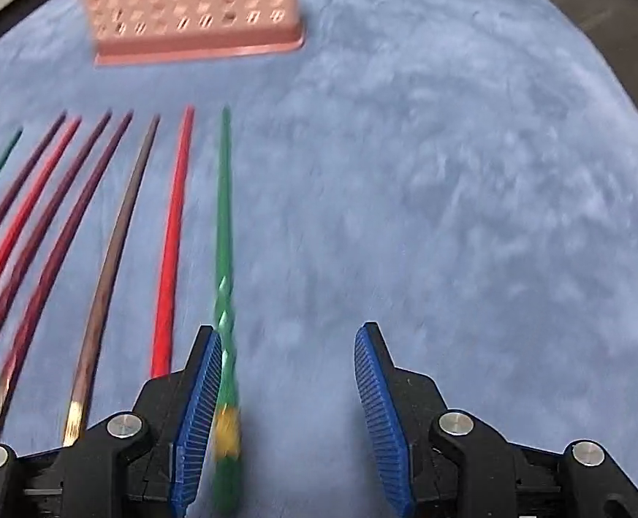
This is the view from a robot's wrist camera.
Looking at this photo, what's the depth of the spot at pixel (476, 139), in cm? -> 26.9 cm.
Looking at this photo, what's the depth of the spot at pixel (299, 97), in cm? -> 29.5 cm.
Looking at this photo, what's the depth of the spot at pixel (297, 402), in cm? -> 17.3 cm.
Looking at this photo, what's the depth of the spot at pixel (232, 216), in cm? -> 23.0 cm.
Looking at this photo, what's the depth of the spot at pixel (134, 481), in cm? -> 6.7 cm.
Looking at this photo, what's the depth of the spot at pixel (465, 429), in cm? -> 7.8 cm.
